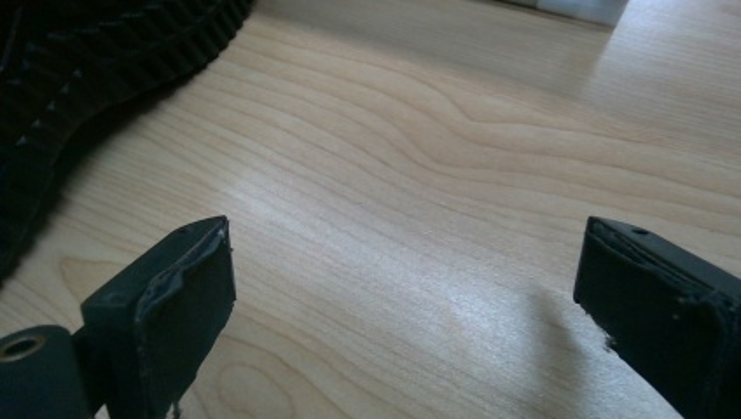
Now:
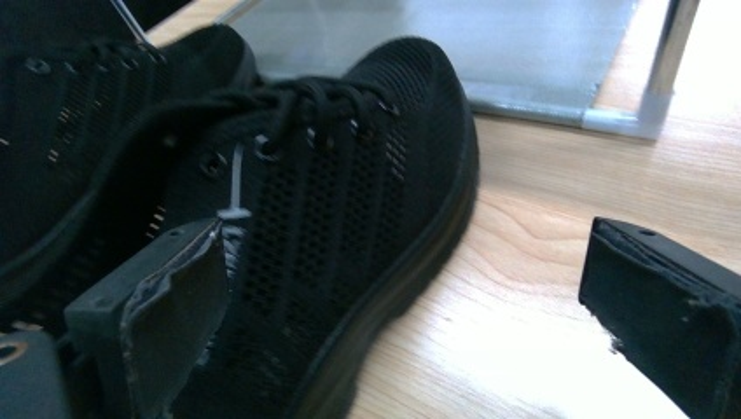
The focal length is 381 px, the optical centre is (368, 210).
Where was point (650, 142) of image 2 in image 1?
[608, 28]
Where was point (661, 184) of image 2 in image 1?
[614, 71]
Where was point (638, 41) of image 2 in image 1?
out of view
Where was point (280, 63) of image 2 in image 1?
out of view
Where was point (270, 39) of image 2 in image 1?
out of view
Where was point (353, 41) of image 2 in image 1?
out of view
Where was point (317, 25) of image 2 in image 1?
out of view
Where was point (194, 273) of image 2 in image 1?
on the gripper
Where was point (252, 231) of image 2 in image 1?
moved
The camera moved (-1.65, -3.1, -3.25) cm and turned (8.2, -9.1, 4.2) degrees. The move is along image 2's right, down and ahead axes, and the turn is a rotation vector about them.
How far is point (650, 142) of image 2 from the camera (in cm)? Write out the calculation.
Match in image 1: (608, 28)
Lens distortion: small
With the camera's turn undone = (608, 28) rotated by (-8.2, 9.1, -4.2) degrees = (670, 55)
Disparity in y = 55 − 142 = -87 px
Pixels from centre = 55 − 210 = -155 px
Depth = (focal length × move down − pixels from centre × move ahead) / disparity = (381 × (-3.1) − (-155) × (-3.25)) / (-87) = (-1181.1 − 503.75) / (-87) = -1684.85 / (-87) = 19.4 cm
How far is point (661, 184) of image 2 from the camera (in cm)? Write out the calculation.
Match in image 1: (614, 71)
Lens distortion: small
With the camera's turn undone = (614, 71) rotated by (-8.2, 9.1, -4.2) degrees = (685, 96)
Disparity in y = 96 − 184 = -88 px
Pixels from centre = 96 − 210 = -114 px
Depth = (focal length × move down − pixels from centre × move ahead) / disparity = (381 × (-3.1) − (-114) × (-3.25)) / (-88) = (-1181.1 − 370.5) / (-88) = -1551.6 / (-88) = 17.6 cm
